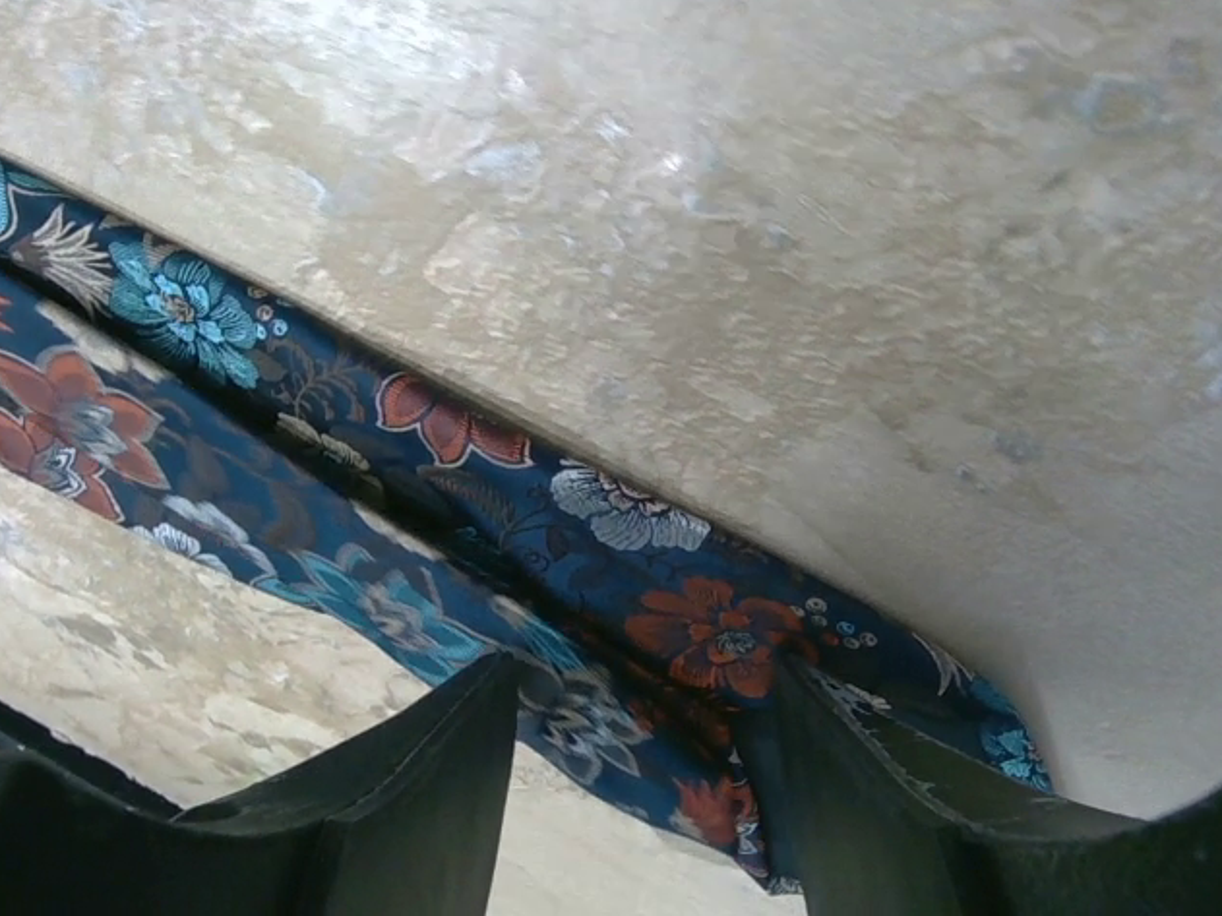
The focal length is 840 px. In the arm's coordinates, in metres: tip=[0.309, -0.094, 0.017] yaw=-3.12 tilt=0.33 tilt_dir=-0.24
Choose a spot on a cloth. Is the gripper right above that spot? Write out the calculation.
Cloth: at (113, 368)
Going straight down, the gripper lands at: (655, 637)
Error right in the picture ≈ -0.105 m
Error up in the picture ≈ 0.038 m
Picture right, in the arm's axes = (cos(yaw), sin(yaw)) = (cos(-3.12), sin(-3.12)) = (-1.000, -0.022)
Picture up, in the arm's axes = (-sin(yaw), cos(yaw)) = (0.022, -1.000)
Move = error right * picture right + error up * picture up = -0.105 * (-1.000, -0.022) + 0.038 * (0.022, -1.000) = (0.106, -0.036) m
Goal = tip + move = (0.309, -0.094) + (0.106, -0.036) = (0.415, -0.130) m
Distance to move = sqrt(0.106^2 + (-0.036)^2) = 0.112 m
Lined up (within 0.02 m)? 0.112 >= 0.02, so no
